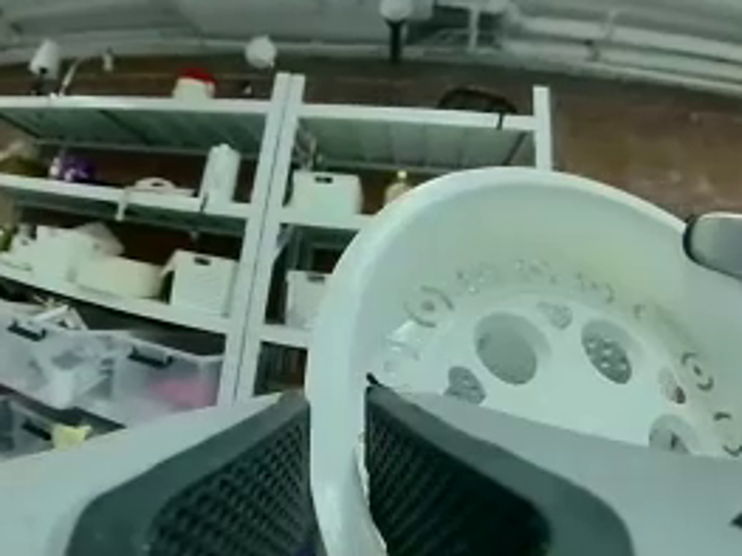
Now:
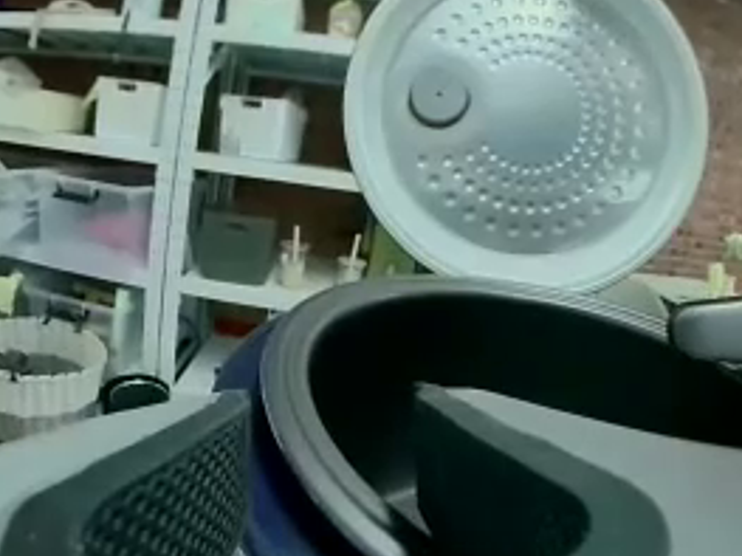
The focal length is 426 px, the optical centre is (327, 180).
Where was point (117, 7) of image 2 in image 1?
[196, 188]
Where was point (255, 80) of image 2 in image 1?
[318, 256]
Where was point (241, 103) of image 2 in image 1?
[305, 277]
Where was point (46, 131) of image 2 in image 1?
[126, 295]
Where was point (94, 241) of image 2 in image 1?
[163, 401]
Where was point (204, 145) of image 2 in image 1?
[271, 318]
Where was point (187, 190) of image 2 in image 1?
[254, 360]
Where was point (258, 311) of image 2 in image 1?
hidden
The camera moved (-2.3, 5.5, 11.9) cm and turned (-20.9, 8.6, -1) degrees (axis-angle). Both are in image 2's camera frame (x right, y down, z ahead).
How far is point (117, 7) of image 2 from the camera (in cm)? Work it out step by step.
Match in image 1: (196, 188)
Lens distortion: too large to triangulate
Depth by eye ≈ 188.2 cm
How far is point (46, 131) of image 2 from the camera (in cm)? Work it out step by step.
Match in image 1: (126, 295)
Lens distortion: too large to triangulate
Depth by eye ≈ 133.8 cm
